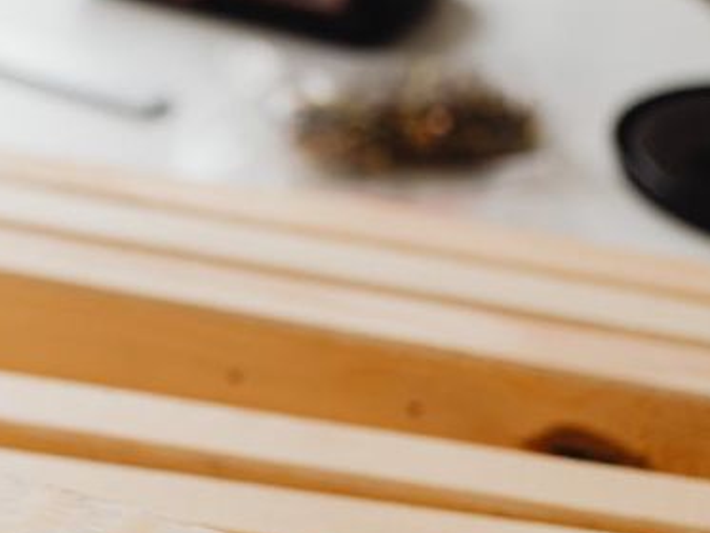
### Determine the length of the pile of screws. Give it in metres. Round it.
0.07 m.

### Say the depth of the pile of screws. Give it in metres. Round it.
0.69 m.

